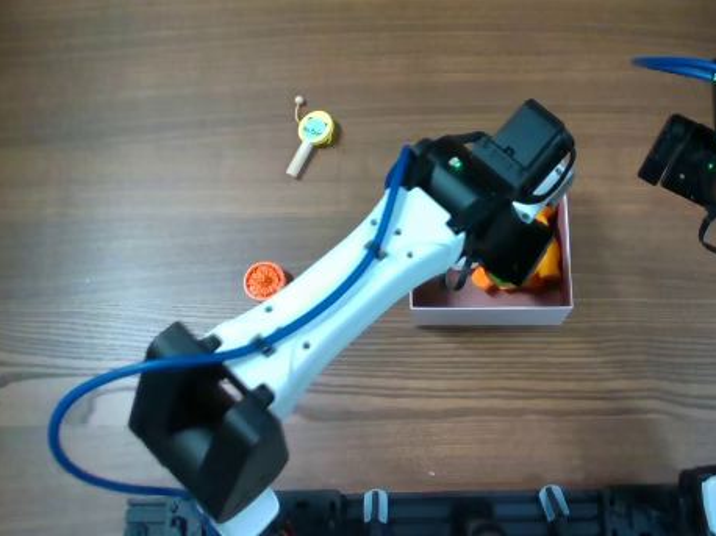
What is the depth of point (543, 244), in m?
0.659
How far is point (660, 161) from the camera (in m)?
0.678
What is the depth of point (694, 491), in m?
0.701
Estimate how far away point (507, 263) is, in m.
0.666
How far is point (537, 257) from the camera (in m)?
0.658
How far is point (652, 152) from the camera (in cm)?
67.8
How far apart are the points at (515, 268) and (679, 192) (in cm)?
16.7
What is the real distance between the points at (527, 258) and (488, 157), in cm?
13.7
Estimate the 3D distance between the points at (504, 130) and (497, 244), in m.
0.106
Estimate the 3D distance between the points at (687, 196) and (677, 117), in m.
0.076
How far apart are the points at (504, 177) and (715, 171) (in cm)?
18.5
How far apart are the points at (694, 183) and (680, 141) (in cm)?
4.5
